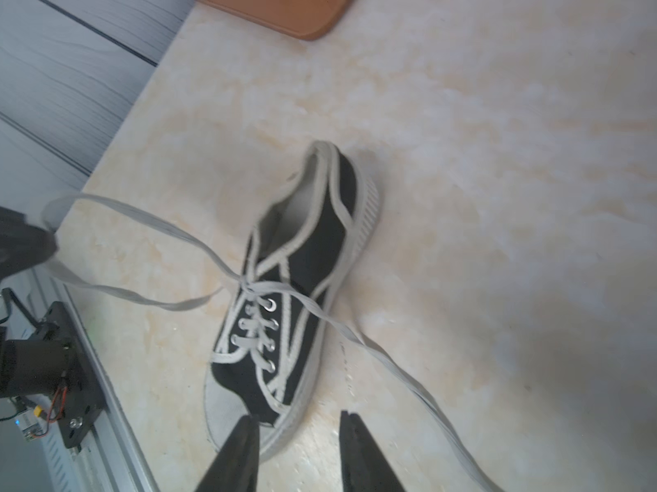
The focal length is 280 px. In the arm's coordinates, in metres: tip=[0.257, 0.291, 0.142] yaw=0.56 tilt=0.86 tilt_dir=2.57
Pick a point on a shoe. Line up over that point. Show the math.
Shoe: at (309, 236)
Going straight down, the gripper lands at: (377, 382)
Gap right in the picture ≈ -0.023 m
Gap up in the picture ≈ 0.088 m
Picture right, in the arm's axes = (cos(yaw), sin(yaw)) = (cos(0.56), sin(0.56)) = (0.847, 0.531)
Picture up, in the arm's axes = (-sin(yaw), cos(yaw)) = (-0.531, 0.847)
Move = gap right · picture right + gap up · picture up = -0.023 · (0.847, 0.531) + 0.088 · (-0.531, 0.847) = (-0.066, 0.062) m
Goal = tip + move = (0.257, 0.291) + (-0.066, 0.062) = (0.191, 0.353) m
Distance to move = √((-0.066)² + 0.062²) = 0.091 m
Already lined up (within 0.02 m)? 0.091 ≥ 0.02, so no
